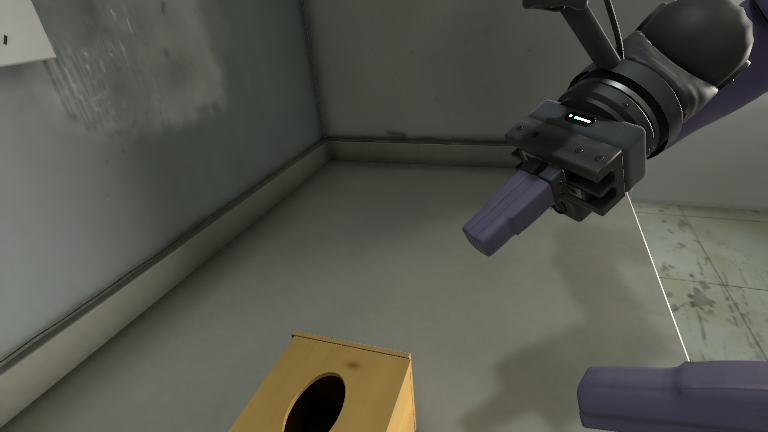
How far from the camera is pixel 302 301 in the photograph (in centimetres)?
50.0

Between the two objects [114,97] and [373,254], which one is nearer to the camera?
[114,97]

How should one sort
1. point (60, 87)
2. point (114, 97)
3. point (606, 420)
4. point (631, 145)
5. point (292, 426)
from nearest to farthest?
1. point (606, 420)
2. point (631, 145)
3. point (292, 426)
4. point (60, 87)
5. point (114, 97)

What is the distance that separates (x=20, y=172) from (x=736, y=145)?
2.70 metres

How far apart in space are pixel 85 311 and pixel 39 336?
4.4 centimetres

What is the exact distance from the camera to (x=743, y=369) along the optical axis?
8.9 cm

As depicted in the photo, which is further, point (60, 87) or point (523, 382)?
point (60, 87)

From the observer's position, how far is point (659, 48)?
246mm

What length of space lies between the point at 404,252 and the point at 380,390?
1.025 feet

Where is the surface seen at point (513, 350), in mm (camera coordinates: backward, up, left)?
(-404, -136, -131)

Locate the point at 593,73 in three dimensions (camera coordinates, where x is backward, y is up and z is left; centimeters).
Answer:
(-24.2, 8.6, -12.7)

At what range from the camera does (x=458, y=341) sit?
42.1cm

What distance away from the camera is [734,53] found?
232mm

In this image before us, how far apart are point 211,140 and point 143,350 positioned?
312 millimetres

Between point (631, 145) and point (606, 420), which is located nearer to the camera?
point (606, 420)

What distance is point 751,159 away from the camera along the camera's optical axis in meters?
2.02

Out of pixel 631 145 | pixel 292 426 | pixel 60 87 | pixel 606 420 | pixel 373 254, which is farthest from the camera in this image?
pixel 373 254

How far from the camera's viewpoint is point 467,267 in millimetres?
531

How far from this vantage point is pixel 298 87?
2.688ft

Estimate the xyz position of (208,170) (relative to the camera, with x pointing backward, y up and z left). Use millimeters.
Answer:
(-611, 70, 268)

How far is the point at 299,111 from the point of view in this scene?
83.1 cm

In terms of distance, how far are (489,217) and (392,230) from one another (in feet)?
1.31

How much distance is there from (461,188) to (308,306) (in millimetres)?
384
